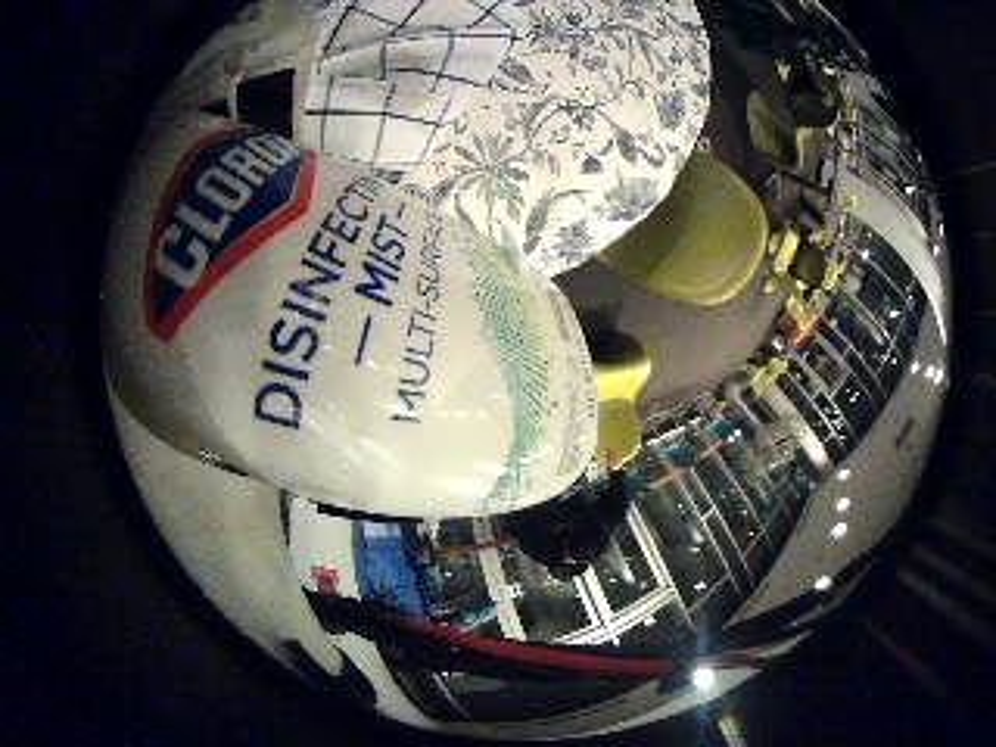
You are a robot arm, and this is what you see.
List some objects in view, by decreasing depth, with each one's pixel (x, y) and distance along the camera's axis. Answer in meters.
- yellow chair: [624, 368]; 1.632 m
- yellow chair: [704, 244]; 0.578 m

